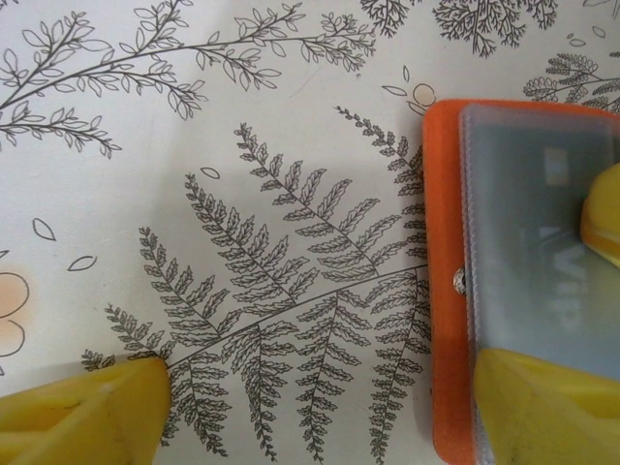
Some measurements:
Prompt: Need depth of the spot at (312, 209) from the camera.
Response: 4.2 in from the camera.

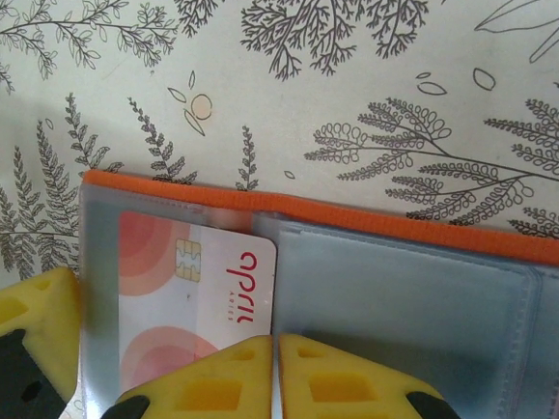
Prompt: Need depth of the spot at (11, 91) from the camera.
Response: 5.6 in from the camera.

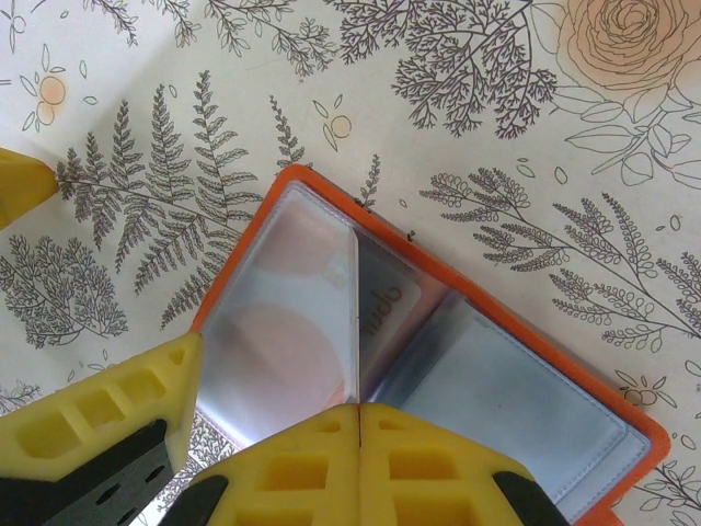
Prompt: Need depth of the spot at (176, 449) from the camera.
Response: 4.6 in from the camera.

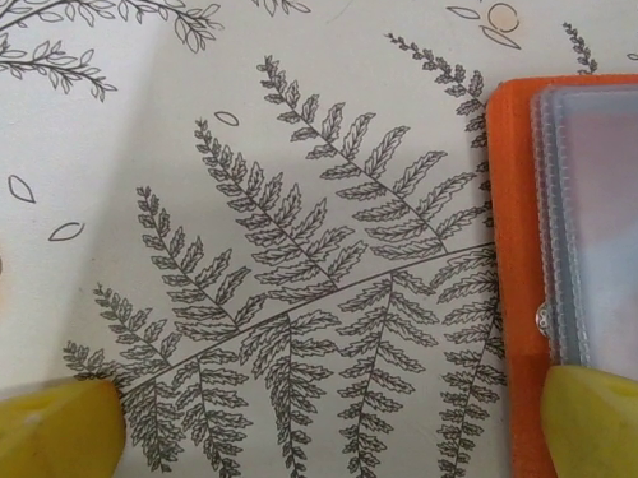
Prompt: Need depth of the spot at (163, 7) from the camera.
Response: 4.1 in from the camera.

